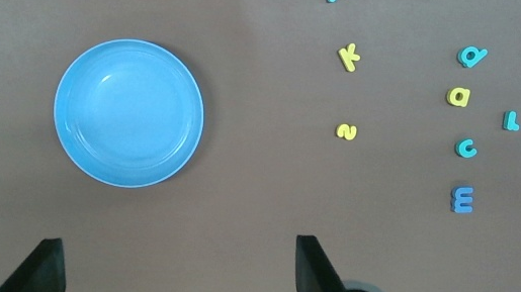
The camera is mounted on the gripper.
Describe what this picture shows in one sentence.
A camera looks down at a plain grey-brown surface with a round blue plate on the left and several small blue and yellow letters on the right, with dark gripper fingers at the bottom edge.
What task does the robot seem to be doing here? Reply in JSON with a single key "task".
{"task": "picking up or sorting small letters on a table"}
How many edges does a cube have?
Twelve edges
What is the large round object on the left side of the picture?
It is a blue plate.
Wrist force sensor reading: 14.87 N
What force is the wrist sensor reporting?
The wrist sensor is reporting a force of 14.87 N.
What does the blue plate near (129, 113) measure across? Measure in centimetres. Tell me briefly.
It's about 19.7 centimetres across.
